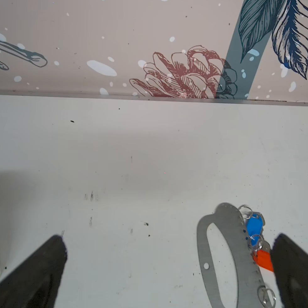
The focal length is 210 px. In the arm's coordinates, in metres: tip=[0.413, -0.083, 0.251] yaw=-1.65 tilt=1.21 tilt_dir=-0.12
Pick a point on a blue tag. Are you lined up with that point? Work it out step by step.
Blue tag: pixel (253, 227)
Where the gripper would land if lowered straight down: (144, 302)
Offset right in the picture: about 0.170 m
Offset up in the picture: about 0.089 m
Picture right, in the arm's axes = (cos(yaw), sin(yaw)) = (cos(-1.65), sin(-1.65)) = (-0.079, -0.997)
Picture up, in the arm's axes = (-sin(yaw), cos(yaw)) = (0.997, -0.079)
Move = offset right * picture right + offset up * picture up = 0.170 * (-0.079, -0.997) + 0.089 * (0.997, -0.079) = (0.075, -0.177) m
Goal = tip + move = (0.413, -0.083) + (0.075, -0.177) = (0.488, -0.260) m
Distance to move = sqrt(0.075^2 + (-0.177)^2) = 0.192 m
Lined up (within 0.02 m)? 0.192 >= 0.02, so no
